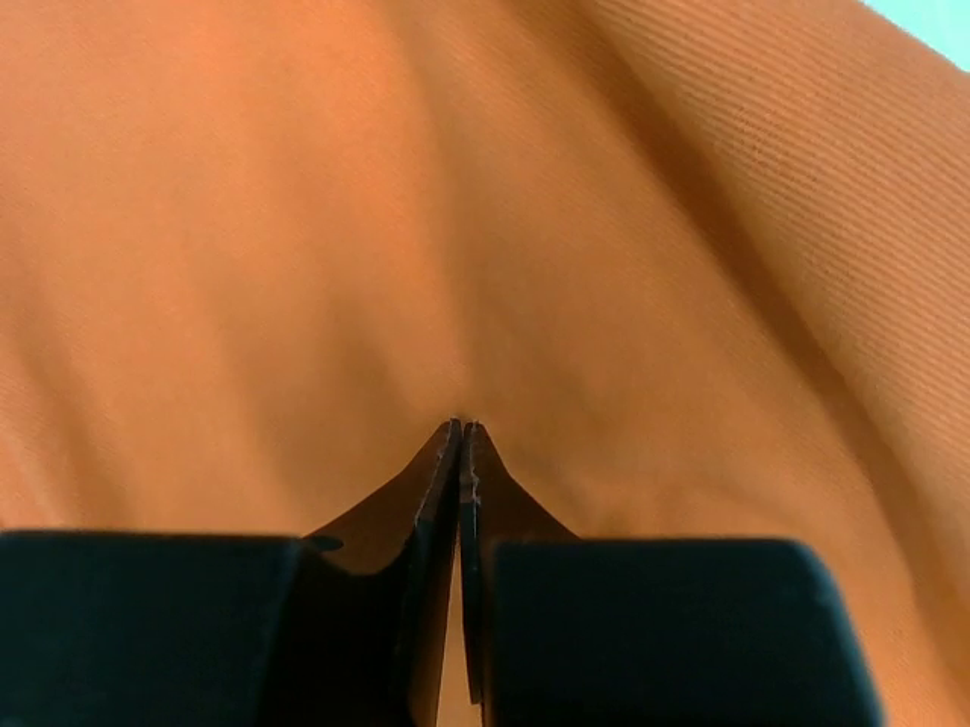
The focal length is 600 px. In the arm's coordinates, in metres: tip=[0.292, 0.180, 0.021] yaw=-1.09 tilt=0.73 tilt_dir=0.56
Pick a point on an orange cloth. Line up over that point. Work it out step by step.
Orange cloth: at (647, 235)
Where the gripper would land: (460, 438)
Error right in the image ≈ 0.042 m
Error up in the image ≈ 0.049 m
Image right, in the arm's axes = (cos(yaw), sin(yaw)) = (cos(-1.09), sin(-1.09)) = (0.462, -0.887)
Image up, in the arm's axes = (-sin(yaw), cos(yaw)) = (0.887, 0.462)
Move = error right × image right + error up × image up = 0.042 × (0.462, -0.887) + 0.049 × (0.887, 0.462) = (0.063, -0.015) m
Target = tip + move = (0.292, 0.180) + (0.063, -0.015) = (0.355, 0.165) m
Distance to move = √(0.063² + (-0.015)²) = 0.065 m
Lined up to begin with (within 0.02 m)? 0.065 ≥ 0.02, so no
